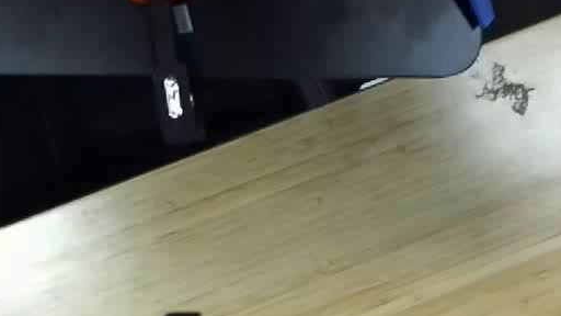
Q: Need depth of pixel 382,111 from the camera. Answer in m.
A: About 0.560 m.
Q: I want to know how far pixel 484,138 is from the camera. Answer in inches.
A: Its depth is about 22.4 in.
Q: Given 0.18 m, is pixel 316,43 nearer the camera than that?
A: no
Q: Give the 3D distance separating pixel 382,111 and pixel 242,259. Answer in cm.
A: approx 14.0 cm
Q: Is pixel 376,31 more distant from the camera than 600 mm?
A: no
